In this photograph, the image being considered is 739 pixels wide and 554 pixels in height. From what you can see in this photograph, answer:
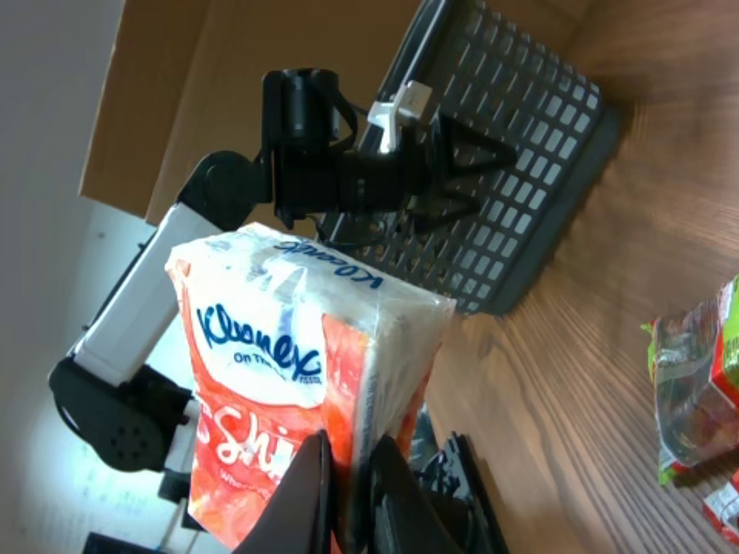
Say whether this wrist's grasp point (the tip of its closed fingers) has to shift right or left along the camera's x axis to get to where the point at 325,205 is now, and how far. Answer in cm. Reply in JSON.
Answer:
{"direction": "left", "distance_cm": 3.6}

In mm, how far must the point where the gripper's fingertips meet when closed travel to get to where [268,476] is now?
25

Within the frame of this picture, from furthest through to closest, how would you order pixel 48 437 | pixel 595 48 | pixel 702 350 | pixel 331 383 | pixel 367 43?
pixel 48 437 → pixel 367 43 → pixel 595 48 → pixel 702 350 → pixel 331 383

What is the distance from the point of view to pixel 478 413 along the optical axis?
0.685 m

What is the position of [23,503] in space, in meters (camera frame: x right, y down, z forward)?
(-2.342, 1.540, 3.274)

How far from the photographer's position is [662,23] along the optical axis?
2.110ft

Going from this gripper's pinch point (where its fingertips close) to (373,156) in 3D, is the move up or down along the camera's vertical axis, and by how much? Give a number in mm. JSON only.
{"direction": "up", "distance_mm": 144}

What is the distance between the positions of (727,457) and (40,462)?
12.700 ft

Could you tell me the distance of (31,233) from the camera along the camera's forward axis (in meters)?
2.697

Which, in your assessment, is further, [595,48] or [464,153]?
[595,48]

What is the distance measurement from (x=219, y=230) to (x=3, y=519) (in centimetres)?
408.4

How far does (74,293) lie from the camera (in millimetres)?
2829

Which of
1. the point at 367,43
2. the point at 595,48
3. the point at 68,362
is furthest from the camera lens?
the point at 367,43

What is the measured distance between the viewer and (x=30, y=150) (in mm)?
2557

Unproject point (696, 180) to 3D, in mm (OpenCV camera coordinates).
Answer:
(311, -92, 482)

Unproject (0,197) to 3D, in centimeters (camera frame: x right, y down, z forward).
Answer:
(-200.5, -43.1, 262.2)

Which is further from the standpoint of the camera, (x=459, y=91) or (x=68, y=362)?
(x=459, y=91)

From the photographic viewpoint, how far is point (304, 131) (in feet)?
1.430

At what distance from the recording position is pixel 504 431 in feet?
2.007

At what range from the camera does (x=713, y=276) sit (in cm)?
42.2

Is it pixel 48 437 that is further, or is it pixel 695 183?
pixel 48 437

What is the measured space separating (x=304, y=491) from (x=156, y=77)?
3.025 ft

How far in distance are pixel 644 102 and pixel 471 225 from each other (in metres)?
0.251

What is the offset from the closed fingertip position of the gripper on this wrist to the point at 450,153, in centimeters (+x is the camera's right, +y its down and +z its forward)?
(7.1, -13.9, 32.8)

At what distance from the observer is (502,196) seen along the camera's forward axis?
64.7cm

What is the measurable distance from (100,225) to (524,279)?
266.3 centimetres

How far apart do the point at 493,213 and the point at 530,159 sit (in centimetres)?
8.0
